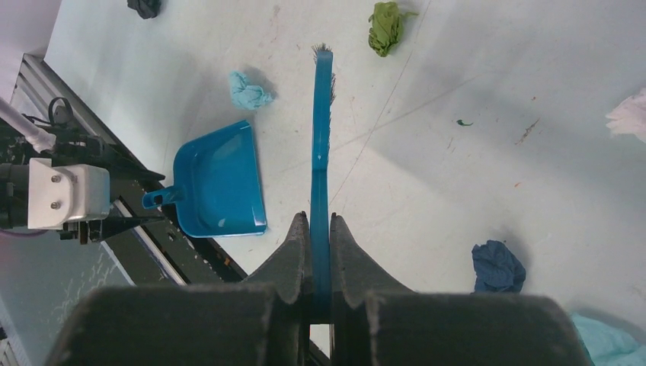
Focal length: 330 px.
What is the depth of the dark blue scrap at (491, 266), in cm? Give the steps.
True size ~ 3.5 cm
Endpoints: (474, 266), (522, 266)
Size in pixels = 522 - 474 = 48 px
Depth = focal length * true size / size in pixels = 330 * 3.5 / 48 = 24.1 cm
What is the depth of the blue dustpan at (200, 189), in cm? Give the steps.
True size ~ 12.0 cm
Endpoints: (193, 140), (208, 236)
Size in pixels = sqrt((208 - 193)**2 + (236 - 140)**2) = 97 px
Depth = focal length * true size / size in pixels = 330 * 12.0 / 97 = 40.8 cm
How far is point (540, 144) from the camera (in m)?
0.241
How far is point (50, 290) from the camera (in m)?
0.590
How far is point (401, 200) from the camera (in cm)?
29.0
